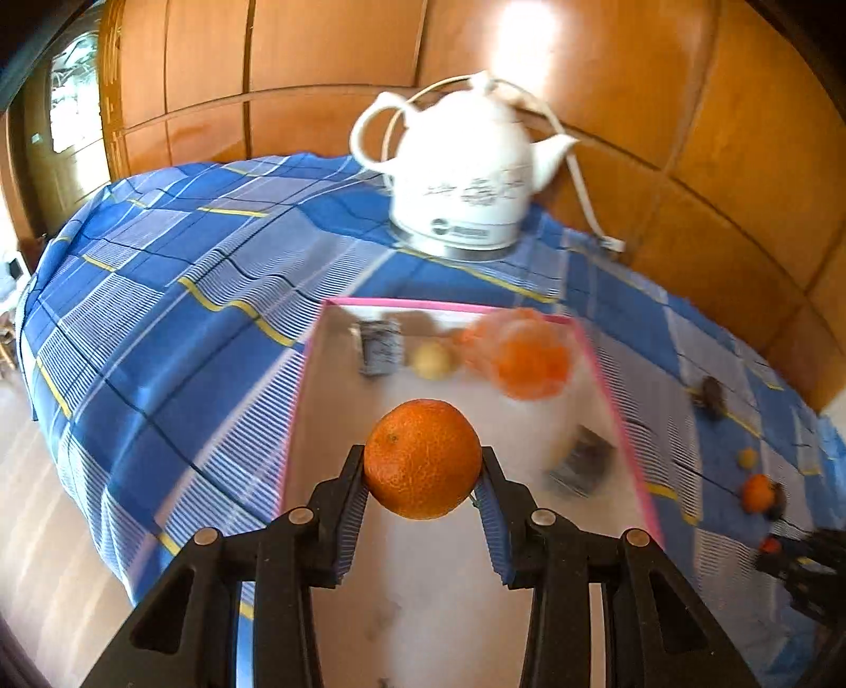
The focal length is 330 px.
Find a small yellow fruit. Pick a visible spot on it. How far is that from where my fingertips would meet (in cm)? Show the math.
Where the fingertips would meet: pixel (419, 453), depth: about 13.1 cm
Small yellow fruit: pixel (433, 361), depth: about 19.8 cm
Ahead = object depth - fingertip depth = 19.8 - 13.1 = 6.7 cm
Right of the fingertips: about 0.8 cm
Down from the fingertips: about -3.9 cm
Straight-line distance = sqrt(ahead^2 + right^2 + down^2) = sqrt(6.7^2 + 0.8^2 + (-3.9)^2) = 7.8 cm
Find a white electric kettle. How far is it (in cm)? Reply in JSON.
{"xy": [468, 170], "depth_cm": 25.0}
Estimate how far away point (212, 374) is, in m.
0.18
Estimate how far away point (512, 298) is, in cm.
28.3
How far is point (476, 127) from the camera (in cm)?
23.2
